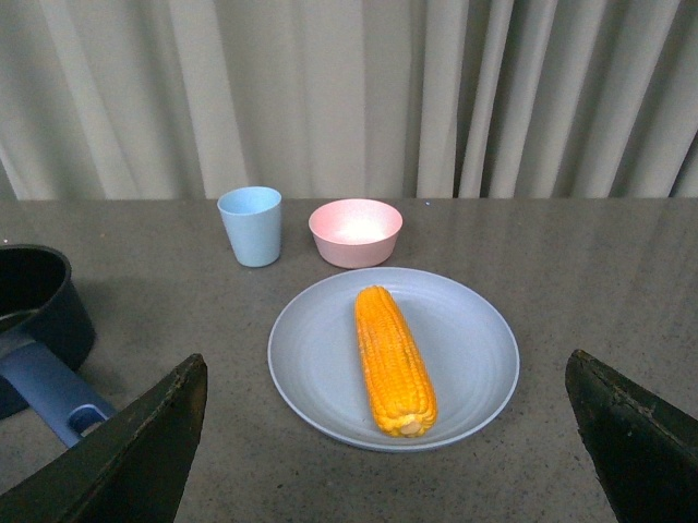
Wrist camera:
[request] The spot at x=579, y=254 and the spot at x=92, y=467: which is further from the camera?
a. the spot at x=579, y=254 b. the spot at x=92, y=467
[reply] a
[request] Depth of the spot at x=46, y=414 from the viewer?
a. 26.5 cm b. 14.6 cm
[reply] a
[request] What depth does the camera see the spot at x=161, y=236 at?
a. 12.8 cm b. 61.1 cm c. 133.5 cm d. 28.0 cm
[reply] b
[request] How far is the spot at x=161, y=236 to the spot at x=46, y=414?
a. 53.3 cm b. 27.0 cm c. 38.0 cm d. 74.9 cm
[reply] c
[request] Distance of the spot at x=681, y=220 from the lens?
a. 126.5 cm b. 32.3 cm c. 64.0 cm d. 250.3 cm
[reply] c
